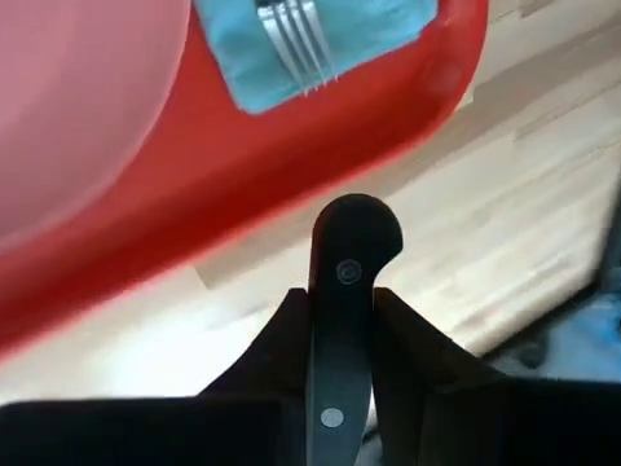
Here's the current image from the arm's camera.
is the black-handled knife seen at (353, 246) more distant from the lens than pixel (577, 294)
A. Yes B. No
B
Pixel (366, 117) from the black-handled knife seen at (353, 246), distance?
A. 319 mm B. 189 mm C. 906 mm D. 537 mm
B
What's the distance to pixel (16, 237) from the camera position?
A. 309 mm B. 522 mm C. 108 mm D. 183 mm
D
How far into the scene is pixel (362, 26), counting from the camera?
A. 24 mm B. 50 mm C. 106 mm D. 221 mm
D
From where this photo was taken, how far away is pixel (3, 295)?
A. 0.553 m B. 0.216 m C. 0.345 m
B
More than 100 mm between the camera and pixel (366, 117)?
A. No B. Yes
B
